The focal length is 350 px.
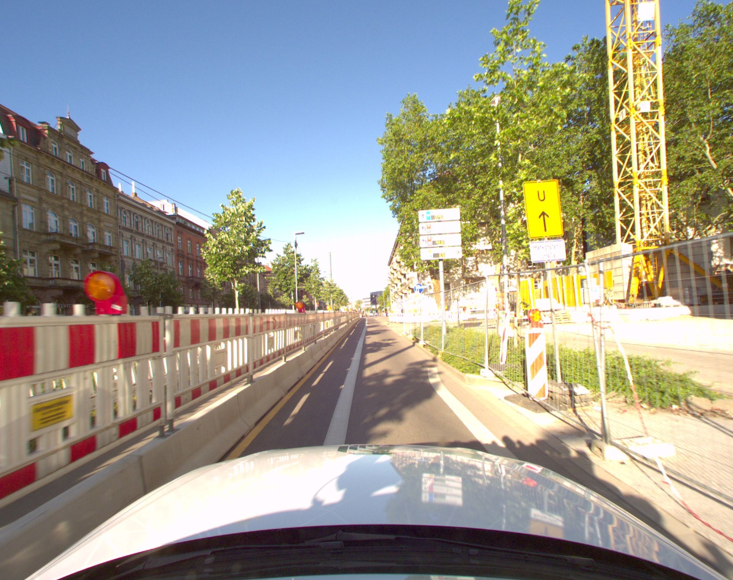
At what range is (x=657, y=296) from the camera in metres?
23.0

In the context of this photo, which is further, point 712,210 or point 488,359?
point 712,210

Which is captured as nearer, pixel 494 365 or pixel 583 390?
pixel 583 390

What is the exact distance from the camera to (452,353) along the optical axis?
372 inches

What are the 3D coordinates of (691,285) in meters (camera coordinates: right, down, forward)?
(18.38, -0.19, 20.08)

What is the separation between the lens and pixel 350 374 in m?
8.47

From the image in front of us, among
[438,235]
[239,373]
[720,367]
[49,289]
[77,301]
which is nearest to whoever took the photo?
[239,373]

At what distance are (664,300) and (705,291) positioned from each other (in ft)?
15.5

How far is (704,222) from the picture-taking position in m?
41.5

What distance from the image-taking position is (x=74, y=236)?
117 feet

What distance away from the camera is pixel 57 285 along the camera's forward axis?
102 feet

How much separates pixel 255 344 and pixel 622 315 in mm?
22822

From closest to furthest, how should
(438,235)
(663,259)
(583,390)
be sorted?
(583,390) < (438,235) < (663,259)

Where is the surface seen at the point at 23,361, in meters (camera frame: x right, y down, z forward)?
(-1.80, 0.37, 1.78)

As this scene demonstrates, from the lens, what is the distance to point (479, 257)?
41.3 m

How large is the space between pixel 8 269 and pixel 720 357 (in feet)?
73.7

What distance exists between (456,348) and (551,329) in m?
11.0

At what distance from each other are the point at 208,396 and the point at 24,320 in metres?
37.3

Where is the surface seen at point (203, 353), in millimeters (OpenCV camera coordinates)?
(-1781, 687, 3732)

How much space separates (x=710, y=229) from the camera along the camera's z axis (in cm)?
3644

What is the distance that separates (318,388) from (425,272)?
116ft

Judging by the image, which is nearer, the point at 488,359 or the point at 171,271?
the point at 488,359

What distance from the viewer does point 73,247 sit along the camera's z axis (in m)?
33.4
